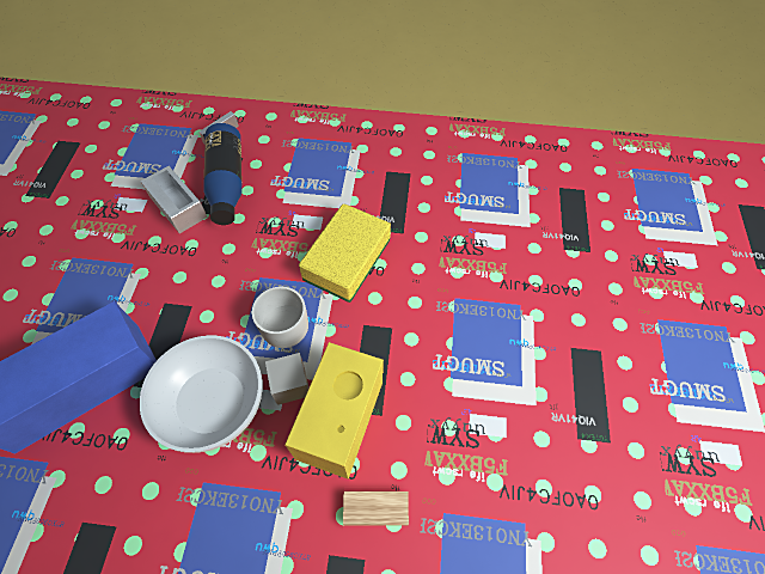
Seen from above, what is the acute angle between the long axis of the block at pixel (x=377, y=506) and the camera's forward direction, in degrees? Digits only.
89
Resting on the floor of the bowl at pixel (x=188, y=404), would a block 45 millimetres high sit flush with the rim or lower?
nope
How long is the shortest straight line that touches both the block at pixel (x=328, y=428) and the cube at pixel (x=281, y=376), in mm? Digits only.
11
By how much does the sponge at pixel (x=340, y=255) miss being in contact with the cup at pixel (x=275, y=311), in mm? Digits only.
33
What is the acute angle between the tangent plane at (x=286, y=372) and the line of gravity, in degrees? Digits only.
90
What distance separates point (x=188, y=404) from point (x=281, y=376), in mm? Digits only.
107
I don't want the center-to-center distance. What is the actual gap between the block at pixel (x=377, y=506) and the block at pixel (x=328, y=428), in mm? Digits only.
13
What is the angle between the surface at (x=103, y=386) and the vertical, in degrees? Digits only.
0
